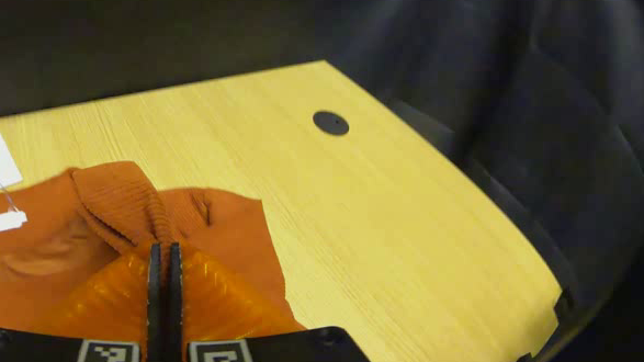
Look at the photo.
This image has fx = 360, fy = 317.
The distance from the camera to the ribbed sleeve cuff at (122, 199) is 23.9 cm.
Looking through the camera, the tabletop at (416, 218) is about 39.0 cm away.
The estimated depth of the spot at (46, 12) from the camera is 18.4 cm.
